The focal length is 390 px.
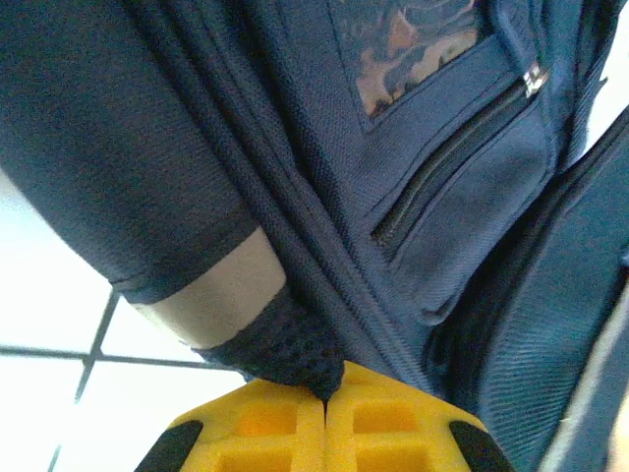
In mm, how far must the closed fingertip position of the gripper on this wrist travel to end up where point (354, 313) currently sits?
18

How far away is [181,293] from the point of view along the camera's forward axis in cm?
6.2

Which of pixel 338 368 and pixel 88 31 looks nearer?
pixel 88 31

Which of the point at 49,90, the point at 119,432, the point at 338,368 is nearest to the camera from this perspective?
the point at 49,90

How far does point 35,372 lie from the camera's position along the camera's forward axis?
120mm

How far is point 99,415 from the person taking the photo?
5.30 inches

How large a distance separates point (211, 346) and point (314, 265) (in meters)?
0.03

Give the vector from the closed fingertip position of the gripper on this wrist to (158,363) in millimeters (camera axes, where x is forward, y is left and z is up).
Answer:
(50, 59, -12)

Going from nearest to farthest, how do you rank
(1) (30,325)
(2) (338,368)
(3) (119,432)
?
(2) (338,368) < (1) (30,325) < (3) (119,432)

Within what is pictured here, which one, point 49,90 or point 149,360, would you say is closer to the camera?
point 49,90

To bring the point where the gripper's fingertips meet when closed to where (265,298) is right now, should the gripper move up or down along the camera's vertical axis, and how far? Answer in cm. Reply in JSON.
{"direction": "up", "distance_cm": 2.4}

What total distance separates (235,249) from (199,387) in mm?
114

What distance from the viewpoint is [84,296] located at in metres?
0.12

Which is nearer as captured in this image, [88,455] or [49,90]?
[49,90]

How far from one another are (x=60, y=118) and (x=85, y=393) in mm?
112

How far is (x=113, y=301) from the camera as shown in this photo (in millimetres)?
130

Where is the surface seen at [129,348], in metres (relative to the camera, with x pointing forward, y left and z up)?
(0.136, 0.065, -0.039)

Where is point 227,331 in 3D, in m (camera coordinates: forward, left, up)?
(0.065, 0.014, -0.016)

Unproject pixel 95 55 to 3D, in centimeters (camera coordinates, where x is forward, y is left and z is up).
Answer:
(5.3, 3.0, 2.5)

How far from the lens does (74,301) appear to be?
0.12 metres

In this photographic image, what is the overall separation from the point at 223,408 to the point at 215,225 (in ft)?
0.10

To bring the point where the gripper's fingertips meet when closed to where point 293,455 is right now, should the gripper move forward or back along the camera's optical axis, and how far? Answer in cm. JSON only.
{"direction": "back", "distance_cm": 3.7}

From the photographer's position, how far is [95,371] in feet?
0.43

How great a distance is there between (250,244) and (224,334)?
16 mm

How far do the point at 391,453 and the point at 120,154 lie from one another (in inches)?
2.37

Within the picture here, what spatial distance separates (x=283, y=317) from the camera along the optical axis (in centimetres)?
6.8

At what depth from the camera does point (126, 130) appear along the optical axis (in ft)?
0.18
